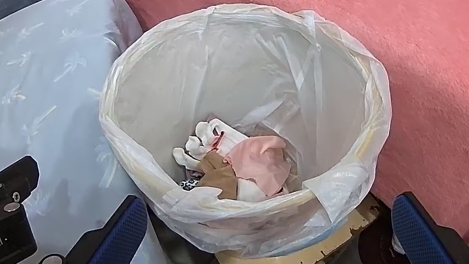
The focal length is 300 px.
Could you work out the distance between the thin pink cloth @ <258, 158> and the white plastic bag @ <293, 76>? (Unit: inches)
4.9 in

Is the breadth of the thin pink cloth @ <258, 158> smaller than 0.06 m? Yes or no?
no

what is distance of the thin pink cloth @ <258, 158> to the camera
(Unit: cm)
41.4 cm

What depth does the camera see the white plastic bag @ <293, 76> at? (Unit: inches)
14.3 in

